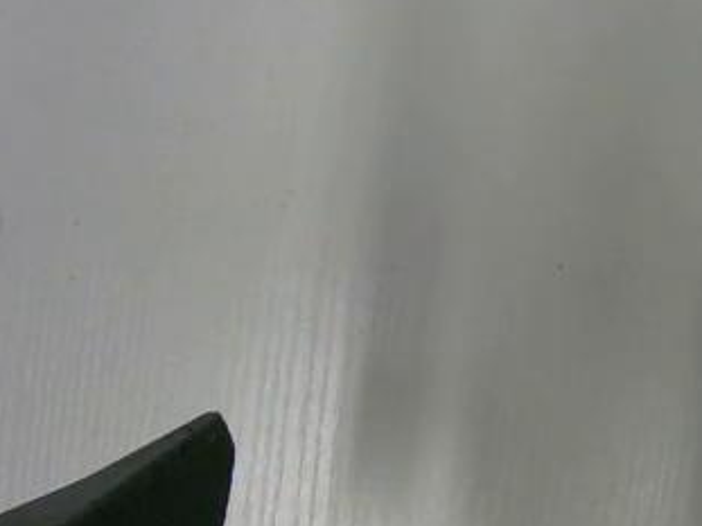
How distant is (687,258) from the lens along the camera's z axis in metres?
0.270

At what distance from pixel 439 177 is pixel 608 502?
11.6cm

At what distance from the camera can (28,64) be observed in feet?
0.988

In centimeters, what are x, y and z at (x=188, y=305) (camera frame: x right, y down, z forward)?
(-5.0, 1.4, 28.8)

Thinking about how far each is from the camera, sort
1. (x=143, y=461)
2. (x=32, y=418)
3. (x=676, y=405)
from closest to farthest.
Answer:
1. (x=143, y=461)
2. (x=676, y=405)
3. (x=32, y=418)

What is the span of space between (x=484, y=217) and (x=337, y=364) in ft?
0.214

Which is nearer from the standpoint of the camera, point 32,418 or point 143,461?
point 143,461

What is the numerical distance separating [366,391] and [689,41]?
153 millimetres

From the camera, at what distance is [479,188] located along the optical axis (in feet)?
0.920

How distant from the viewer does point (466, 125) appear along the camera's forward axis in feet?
0.928

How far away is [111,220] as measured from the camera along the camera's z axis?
0.293 m

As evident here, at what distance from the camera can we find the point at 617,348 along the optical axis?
0.886 ft

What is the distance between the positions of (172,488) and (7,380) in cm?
18.4

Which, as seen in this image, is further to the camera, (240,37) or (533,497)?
(240,37)

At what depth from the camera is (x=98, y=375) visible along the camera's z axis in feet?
0.947

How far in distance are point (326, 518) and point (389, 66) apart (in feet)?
0.472

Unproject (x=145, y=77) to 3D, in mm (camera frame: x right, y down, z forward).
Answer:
(-63, -58, 296)

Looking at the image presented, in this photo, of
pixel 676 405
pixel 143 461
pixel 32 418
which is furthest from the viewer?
pixel 32 418

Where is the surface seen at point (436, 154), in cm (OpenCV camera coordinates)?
(2.8, -3.4, 28.3)

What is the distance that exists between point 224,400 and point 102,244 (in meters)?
0.062

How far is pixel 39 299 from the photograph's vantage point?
0.293 m

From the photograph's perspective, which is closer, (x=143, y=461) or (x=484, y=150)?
(x=143, y=461)

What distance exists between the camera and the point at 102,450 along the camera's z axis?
0.286 meters
